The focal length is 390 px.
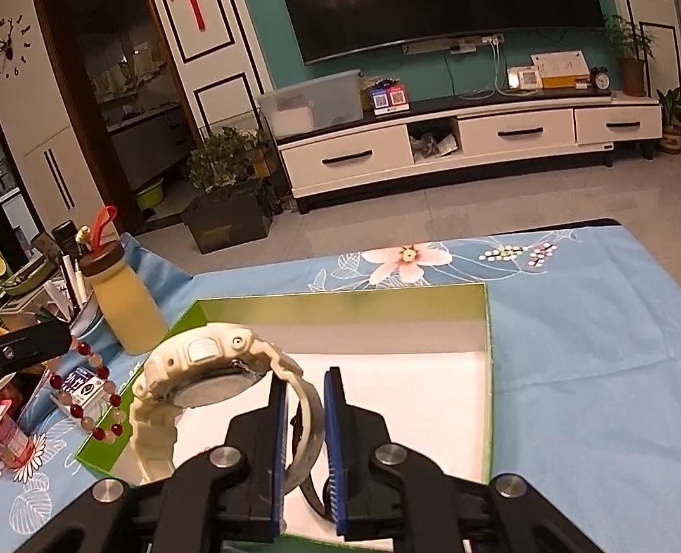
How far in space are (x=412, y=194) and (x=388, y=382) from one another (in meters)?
1.64

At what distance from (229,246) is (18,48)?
229.5 centimetres

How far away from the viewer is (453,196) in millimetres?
1730

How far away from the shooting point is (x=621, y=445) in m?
0.20

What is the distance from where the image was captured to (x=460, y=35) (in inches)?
63.98

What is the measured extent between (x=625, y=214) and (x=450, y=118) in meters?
0.93

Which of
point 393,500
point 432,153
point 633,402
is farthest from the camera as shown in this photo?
point 432,153

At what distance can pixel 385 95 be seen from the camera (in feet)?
5.48

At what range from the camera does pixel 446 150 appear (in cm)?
176.8

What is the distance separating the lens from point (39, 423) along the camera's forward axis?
0.36m

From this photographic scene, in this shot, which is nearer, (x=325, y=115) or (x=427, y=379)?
(x=427, y=379)

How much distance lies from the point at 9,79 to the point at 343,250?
9.156 feet

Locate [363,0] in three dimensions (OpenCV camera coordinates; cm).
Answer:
(14.5, -136.1, 157.4)

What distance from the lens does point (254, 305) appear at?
357 mm

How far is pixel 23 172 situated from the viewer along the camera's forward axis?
2.23 meters

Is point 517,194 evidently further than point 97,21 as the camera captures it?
No

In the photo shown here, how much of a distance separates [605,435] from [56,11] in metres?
3.28

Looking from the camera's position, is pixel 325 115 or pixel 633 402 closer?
pixel 633 402

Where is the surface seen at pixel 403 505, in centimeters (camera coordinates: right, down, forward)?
(1.3, 4.3, 6.4)

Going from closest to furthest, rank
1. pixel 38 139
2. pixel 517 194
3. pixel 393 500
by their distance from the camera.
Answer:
pixel 393 500
pixel 517 194
pixel 38 139

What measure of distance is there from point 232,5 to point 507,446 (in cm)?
218.7

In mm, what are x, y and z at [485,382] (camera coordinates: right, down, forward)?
(119, 85, 294)

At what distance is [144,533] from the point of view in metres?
0.06
